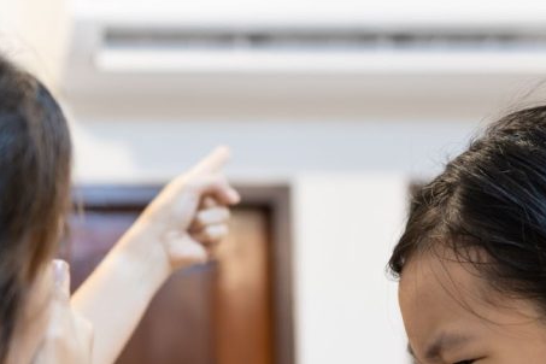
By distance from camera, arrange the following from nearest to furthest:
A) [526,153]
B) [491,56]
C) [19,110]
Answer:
[19,110]
[526,153]
[491,56]

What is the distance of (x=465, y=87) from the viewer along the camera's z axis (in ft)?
10.8

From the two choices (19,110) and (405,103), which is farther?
(405,103)

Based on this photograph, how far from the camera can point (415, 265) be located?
1.27m

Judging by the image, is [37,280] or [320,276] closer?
[37,280]

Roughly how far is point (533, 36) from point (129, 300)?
76.4 inches

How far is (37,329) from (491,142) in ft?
1.61

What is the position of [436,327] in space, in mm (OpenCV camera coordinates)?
(144, 128, 1228)

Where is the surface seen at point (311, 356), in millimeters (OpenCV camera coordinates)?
(94, 424, 3380)

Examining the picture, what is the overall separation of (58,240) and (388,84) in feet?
7.60

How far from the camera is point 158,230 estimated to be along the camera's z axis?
1450mm

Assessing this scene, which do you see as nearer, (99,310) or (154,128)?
(99,310)

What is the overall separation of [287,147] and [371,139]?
0.21 meters

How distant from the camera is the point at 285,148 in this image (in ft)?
11.2

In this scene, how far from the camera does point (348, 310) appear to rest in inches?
134

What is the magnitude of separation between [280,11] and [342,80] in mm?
269

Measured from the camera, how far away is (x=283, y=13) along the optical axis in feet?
9.86

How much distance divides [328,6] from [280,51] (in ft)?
0.59

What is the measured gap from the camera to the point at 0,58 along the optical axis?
3.13 ft

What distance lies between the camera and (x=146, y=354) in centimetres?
342

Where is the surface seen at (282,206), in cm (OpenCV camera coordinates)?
(2, 6, 344)

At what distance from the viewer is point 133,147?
11.1 ft

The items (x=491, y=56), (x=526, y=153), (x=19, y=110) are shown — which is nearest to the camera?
(x=19, y=110)
